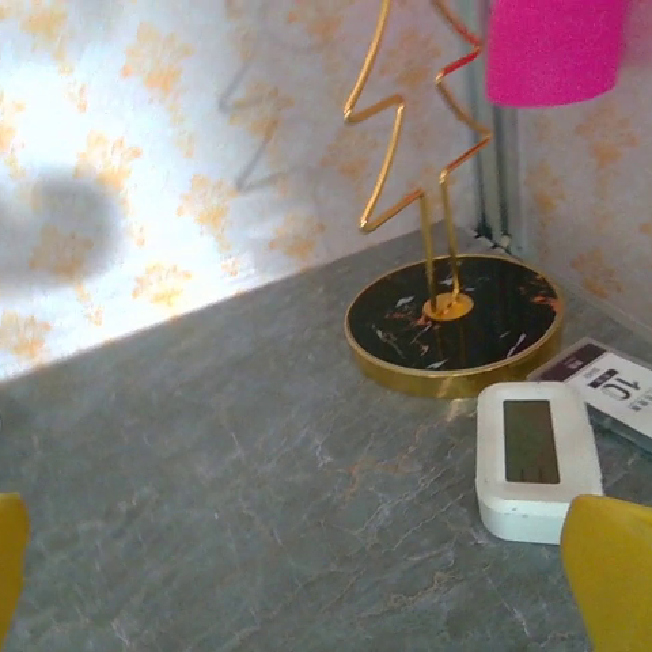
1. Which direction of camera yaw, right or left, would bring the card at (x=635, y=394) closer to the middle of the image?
right
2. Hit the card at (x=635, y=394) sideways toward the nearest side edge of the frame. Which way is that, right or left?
right
